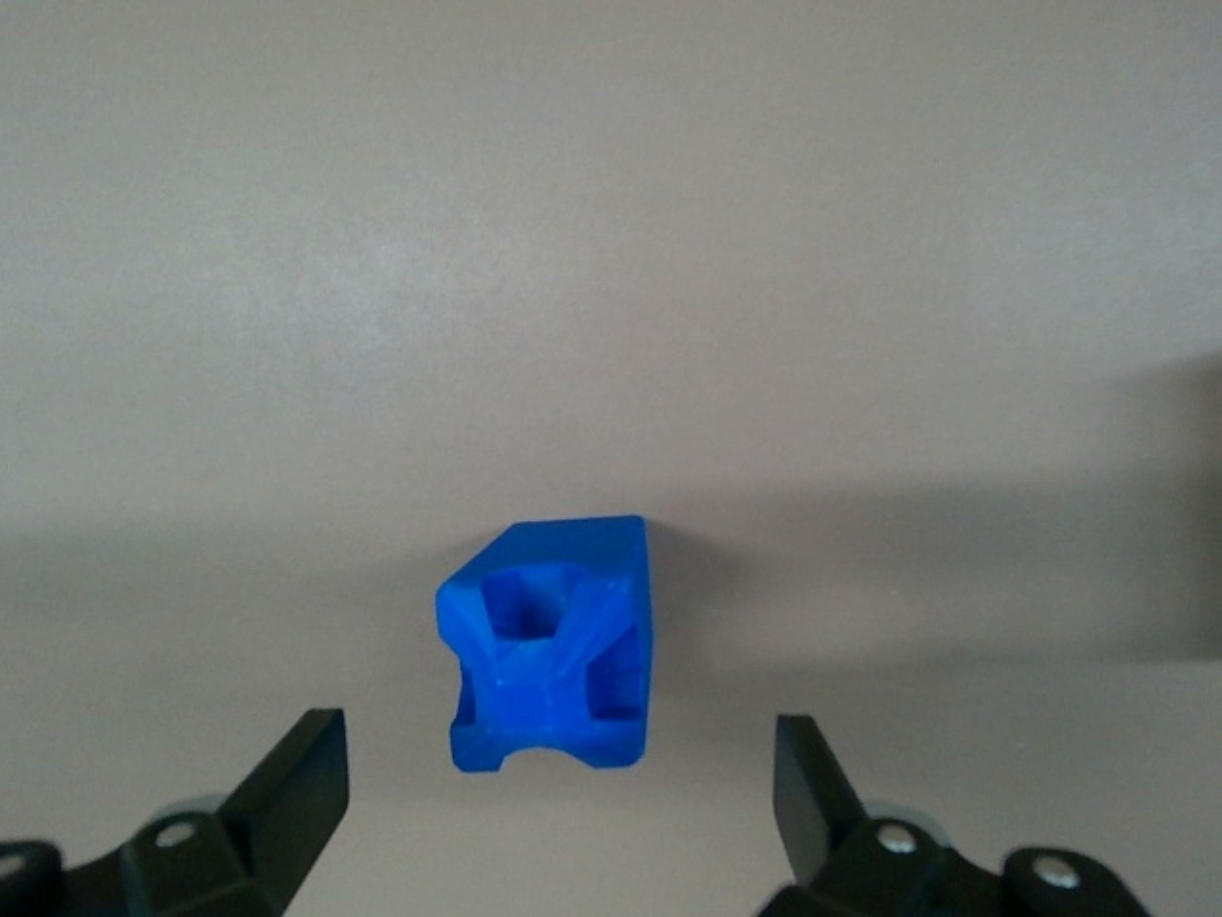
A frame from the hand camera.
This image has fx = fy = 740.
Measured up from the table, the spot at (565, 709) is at 9.0 cm.
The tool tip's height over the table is 9.2 cm.
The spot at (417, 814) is 0.0 cm above the table.
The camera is 24.1 cm above the table.
